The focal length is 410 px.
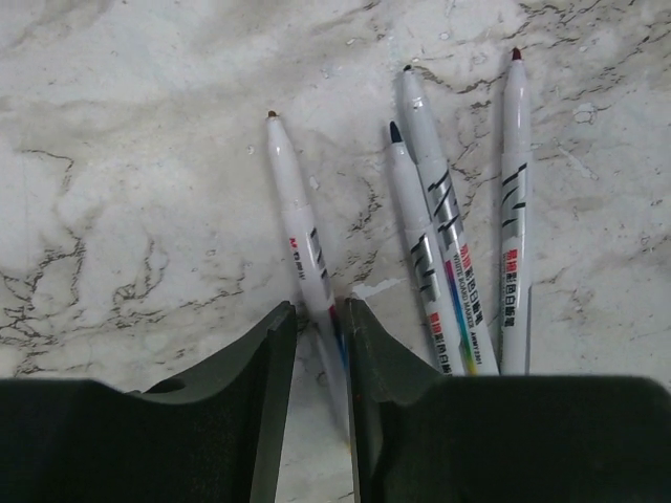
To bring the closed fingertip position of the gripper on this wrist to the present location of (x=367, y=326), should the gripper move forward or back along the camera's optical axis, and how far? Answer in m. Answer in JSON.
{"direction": "back", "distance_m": 0.037}

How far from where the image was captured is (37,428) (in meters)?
0.03

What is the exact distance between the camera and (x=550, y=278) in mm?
158

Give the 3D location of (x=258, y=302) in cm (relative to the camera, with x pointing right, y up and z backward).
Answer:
(-2.9, -1.6, -14.9)

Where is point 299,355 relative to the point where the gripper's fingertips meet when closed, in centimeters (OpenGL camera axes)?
(-0.8, -1.9, -0.7)

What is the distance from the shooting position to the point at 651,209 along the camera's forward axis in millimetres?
155

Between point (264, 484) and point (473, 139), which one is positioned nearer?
point (264, 484)

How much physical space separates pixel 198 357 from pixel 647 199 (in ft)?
0.59

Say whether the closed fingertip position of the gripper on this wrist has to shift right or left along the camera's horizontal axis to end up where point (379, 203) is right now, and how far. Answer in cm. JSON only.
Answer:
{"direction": "right", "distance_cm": 2.1}

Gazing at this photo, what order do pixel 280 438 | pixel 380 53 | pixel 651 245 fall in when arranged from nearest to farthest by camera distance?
pixel 280 438
pixel 380 53
pixel 651 245

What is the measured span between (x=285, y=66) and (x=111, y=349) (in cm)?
11.7

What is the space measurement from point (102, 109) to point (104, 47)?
0.72 inches

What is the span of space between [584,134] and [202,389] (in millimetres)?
150

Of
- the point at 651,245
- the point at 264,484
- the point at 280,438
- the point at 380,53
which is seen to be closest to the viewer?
the point at 264,484

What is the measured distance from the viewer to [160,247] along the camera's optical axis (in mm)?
142

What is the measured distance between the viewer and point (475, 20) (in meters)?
0.13

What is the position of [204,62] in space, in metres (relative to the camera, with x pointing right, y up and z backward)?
(-0.043, 0.062, -0.129)

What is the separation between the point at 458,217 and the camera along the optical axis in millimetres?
140

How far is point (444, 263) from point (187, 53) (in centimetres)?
10.9

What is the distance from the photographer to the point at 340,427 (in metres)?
0.17

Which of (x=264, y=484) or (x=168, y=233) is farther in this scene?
(x=168, y=233)

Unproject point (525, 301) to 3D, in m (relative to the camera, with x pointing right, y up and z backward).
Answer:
(0.068, -0.016, -0.149)

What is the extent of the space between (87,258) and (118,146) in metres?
0.04

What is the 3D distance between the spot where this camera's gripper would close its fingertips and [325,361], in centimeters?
2.1

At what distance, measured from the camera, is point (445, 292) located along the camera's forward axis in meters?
0.15

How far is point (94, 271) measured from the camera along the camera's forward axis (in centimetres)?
14.1

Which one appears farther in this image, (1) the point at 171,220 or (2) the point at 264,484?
(1) the point at 171,220
